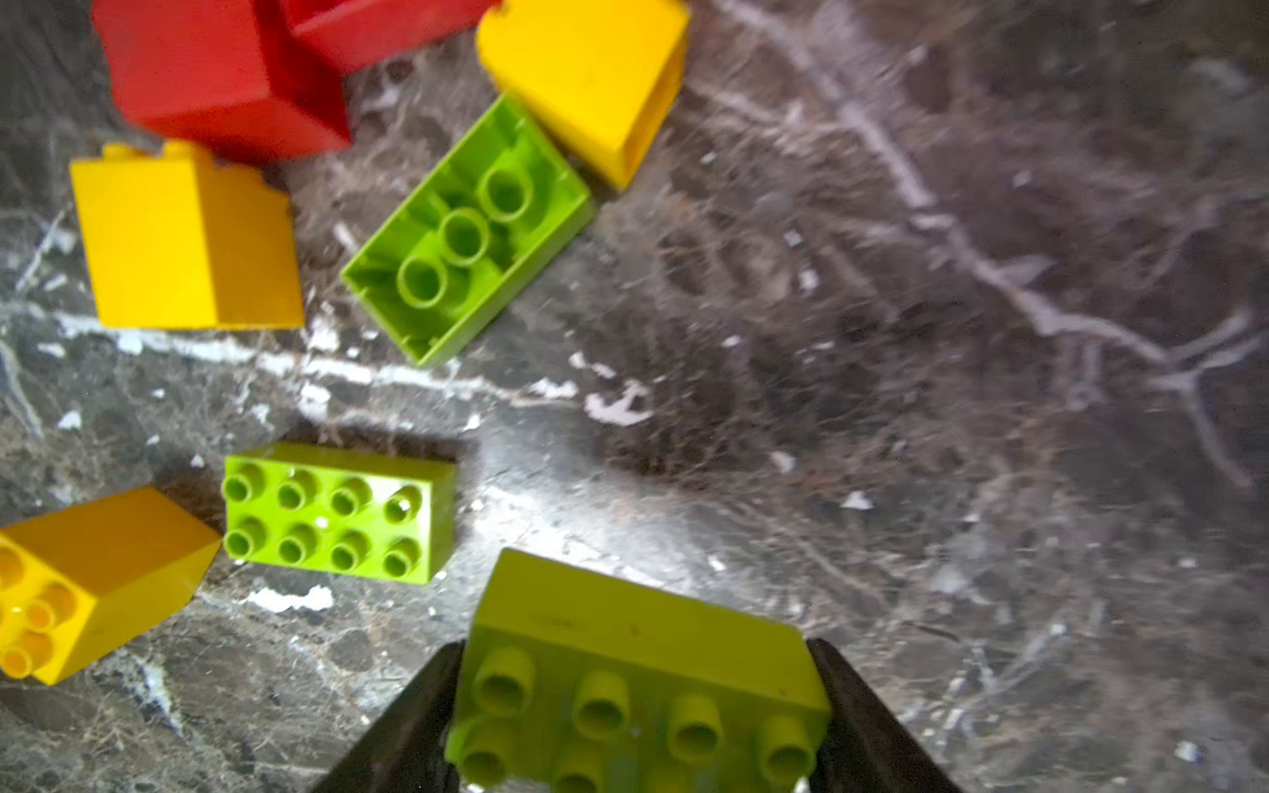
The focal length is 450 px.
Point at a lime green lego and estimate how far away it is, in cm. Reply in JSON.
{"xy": [628, 689], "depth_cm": 6.8}
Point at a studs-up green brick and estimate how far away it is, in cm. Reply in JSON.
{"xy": [332, 510], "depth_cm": 13.3}
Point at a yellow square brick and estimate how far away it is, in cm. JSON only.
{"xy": [588, 59], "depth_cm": 10.5}
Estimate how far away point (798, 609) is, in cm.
15.5
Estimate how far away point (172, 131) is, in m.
0.116
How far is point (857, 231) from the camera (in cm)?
13.6
